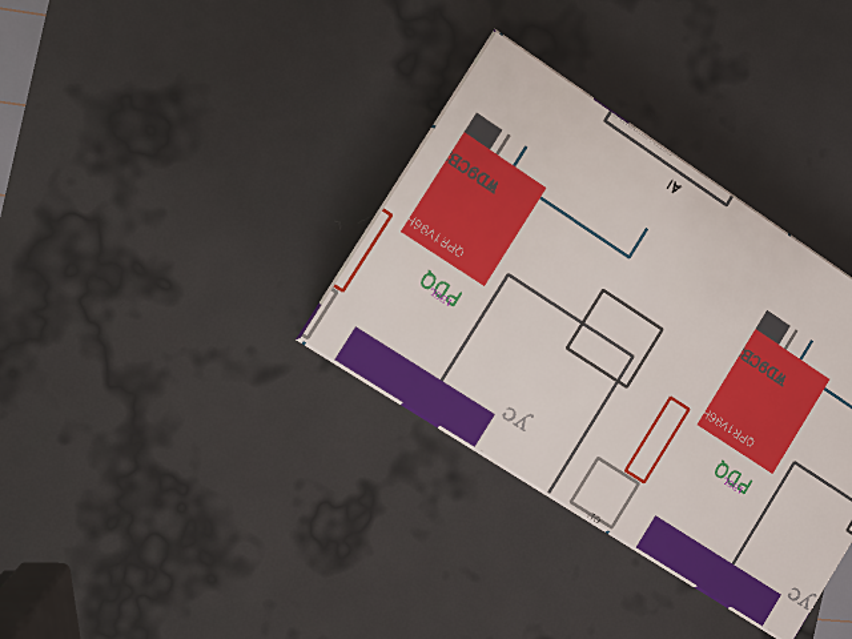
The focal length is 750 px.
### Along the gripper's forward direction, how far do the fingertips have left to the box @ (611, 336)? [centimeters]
9.0 cm

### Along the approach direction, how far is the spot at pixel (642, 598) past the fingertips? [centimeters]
10.9 cm

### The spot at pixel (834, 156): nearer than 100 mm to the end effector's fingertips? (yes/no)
no

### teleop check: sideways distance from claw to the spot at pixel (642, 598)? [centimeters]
right: 5.5 cm

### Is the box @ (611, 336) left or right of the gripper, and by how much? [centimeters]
right: 3.5 cm

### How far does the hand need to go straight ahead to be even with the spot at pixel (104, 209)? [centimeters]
12.3 cm

